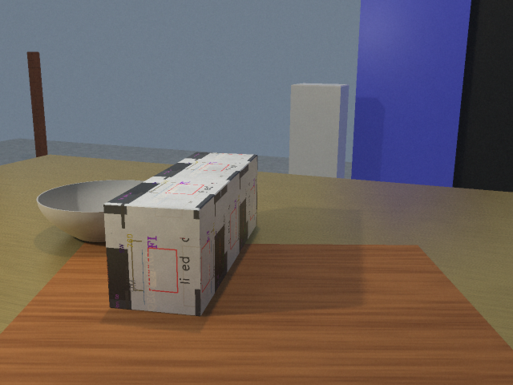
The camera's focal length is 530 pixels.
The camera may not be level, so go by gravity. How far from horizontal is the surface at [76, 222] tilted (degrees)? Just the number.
62
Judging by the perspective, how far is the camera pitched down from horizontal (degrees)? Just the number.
14
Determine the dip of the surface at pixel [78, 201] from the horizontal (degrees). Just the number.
52
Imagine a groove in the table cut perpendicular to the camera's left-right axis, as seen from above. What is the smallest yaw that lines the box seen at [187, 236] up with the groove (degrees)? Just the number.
10
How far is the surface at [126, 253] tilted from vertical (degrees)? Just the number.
0
